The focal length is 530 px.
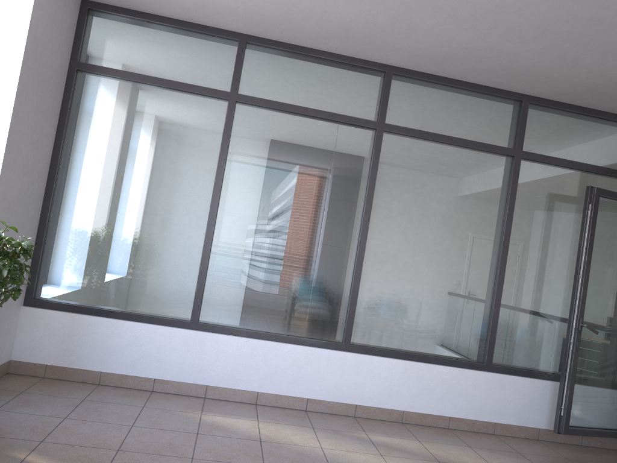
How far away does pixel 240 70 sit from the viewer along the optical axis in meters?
4.30

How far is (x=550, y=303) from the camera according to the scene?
4.62 m

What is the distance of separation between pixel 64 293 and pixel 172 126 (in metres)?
1.53

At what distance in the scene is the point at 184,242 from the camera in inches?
166

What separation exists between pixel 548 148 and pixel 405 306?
1.88m

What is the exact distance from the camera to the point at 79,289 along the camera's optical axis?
13.5ft

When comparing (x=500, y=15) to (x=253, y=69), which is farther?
(x=253, y=69)

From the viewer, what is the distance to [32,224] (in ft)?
12.9

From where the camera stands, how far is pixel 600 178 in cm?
472

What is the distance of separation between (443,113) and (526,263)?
1470 millimetres

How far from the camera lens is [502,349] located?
179 inches

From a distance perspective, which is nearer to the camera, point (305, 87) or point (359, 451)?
point (359, 451)

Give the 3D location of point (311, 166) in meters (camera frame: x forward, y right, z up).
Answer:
(4.38, 0.03, 0.53)

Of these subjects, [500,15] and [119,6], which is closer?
[500,15]

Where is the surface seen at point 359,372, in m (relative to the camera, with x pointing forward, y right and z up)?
(4.31, 0.41, -1.14)

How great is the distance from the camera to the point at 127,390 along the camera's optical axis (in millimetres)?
4002

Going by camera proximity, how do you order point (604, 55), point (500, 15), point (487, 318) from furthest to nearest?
1. point (487, 318)
2. point (604, 55)
3. point (500, 15)

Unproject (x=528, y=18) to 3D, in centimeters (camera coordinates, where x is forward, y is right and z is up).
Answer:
(335, 138, 134)

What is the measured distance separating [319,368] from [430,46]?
2.62 m

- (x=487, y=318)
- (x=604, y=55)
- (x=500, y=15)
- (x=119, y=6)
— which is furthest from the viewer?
(x=487, y=318)

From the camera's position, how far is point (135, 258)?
4.16 metres

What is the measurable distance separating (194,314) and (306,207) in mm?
1233

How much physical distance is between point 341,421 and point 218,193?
2.02 metres
